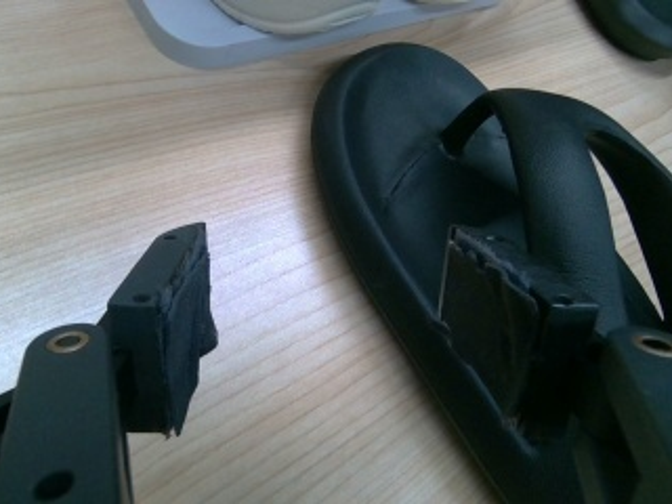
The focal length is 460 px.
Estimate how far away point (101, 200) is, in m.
0.158
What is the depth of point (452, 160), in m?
0.196
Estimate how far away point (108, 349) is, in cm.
6.8
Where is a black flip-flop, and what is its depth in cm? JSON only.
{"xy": [446, 154], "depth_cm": 19.6}
